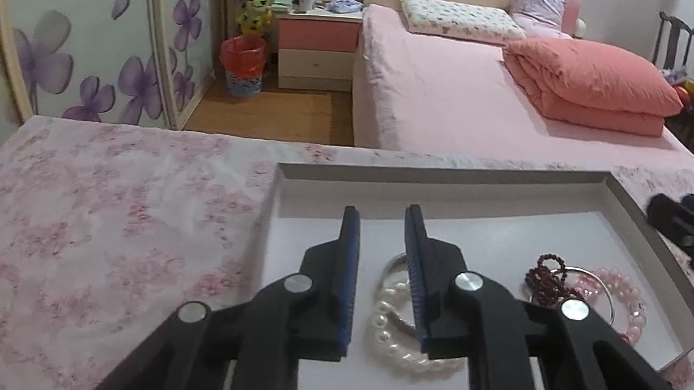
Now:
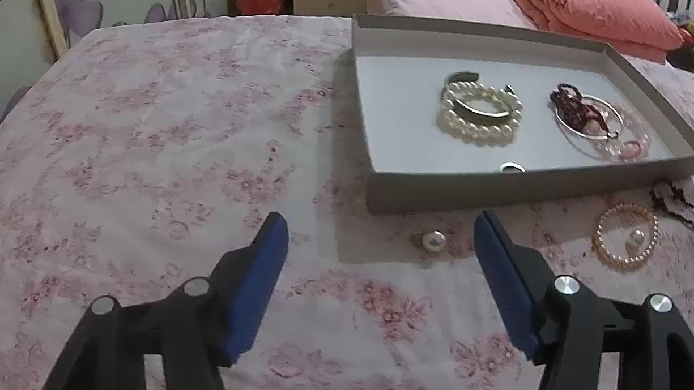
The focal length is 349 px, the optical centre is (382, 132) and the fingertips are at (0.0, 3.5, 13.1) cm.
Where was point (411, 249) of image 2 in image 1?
out of view
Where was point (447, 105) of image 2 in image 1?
[380, 318]
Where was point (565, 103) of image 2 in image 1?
[544, 286]
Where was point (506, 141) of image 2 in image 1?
[451, 372]
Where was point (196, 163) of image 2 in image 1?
[91, 357]
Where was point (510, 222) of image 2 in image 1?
out of view
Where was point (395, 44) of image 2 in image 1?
[331, 197]
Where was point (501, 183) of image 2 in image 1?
out of view
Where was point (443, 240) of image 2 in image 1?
out of view
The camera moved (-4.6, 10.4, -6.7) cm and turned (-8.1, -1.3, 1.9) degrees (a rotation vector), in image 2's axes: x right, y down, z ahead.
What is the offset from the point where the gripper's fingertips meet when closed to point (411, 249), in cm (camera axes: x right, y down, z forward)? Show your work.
Match in image 1: out of view, so can't triangulate
Depth ~ 18.2 cm
Right of the camera ~ 1.6 cm
Down from the camera ~ 6.4 cm
Offset = (right, down, depth) - fingertips = (1.6, 6.4, 18.2) - (0.0, 3.5, 13.1) = (1.6, 2.9, 5.1) cm
If I closed now, would that point be between the fingertips? no
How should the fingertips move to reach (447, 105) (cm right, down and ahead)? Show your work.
Match in image 1: (380, 318)
Lens distortion: too large to triangulate
Depth ~ 27.3 cm
Right of the camera = (x - centre x) * depth / focal length = (447 - 382) * 27.3 / 349 = 5.1 cm
Down from the camera = (y - centre y) * depth / focal length = (105 - 132) * 27.3 / 349 = -2.1 cm
Offset = (right, down, depth) - fingertips = (5.1, -2.1, 27.3) - (0.0, 3.5, 13.1) = (5.1, -5.6, 14.2) cm
If I closed now, would that point be between the fingertips? no
